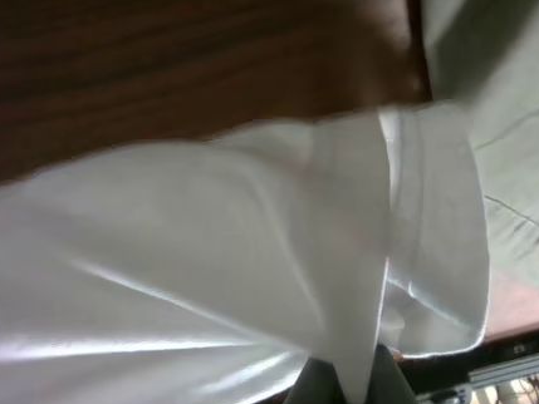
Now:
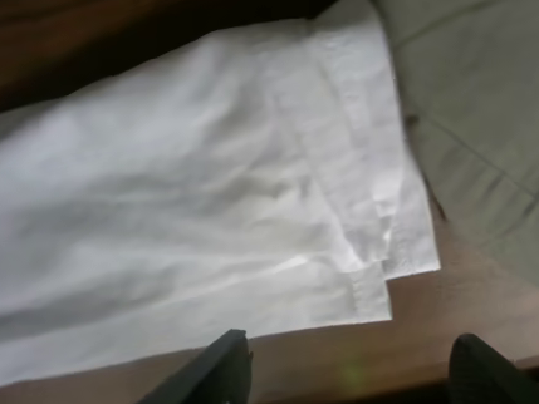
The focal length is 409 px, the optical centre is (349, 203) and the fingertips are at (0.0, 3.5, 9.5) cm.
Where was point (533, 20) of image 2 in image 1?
out of view
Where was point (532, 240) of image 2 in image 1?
[537, 259]
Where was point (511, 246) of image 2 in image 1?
[521, 265]
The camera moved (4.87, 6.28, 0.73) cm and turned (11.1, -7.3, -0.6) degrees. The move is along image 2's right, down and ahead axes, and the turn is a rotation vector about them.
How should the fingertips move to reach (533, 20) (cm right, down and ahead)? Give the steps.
Same point in image 1: out of view, so can't triangulate
Estimated depth: about 14.6 cm
Right of the camera = (x - centre x) * depth / focal length = (533 - 349) * 14.6 / 409 = 6.6 cm
Down from the camera = (y - centre y) * depth / focal length = (20 - 203) * 14.6 / 409 = -6.5 cm
Offset = (right, down, depth) - fingertips = (6.6, -6.5, 14.6) - (0.0, 3.5, 9.5) = (6.6, -10.0, 5.1) cm
If I closed now, would that point be between the fingertips? no
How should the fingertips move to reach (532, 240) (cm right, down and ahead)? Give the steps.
Same point in image 1: (537, 259)
Lens distortion: small
Corrected for the turn = (537, 259) rotated by (-11.1, 7.3, 0.6) degrees = (615, 353)
Shift in y = 353 - 240 = 113 px
Pixels from centre = 353 - 203 = 150 px
Depth = (focal length * move down - pixels from centre * move ahead) / shift = (409 * 6.28 - 150 * 0.73) / 113 = (2568.52 - 109.5) / 113 = 2459.02 / 113 = 21.8 cm
Right of the camera = (x - centre x) * depth / focal length = (532 - 349) * 21.8 / 409 = 9.8 cm
Down from the camera = (y - centre y) * depth / focal length = (240 - 203) * 21.8 / 409 = 2.0 cm
Offset = (right, down, depth) - fingertips = (9.8, 2.0, 21.8) - (0.0, 3.5, 9.5) = (9.8, -1.5, 12.3) cm
If I closed now, would that point be between the fingertips? no
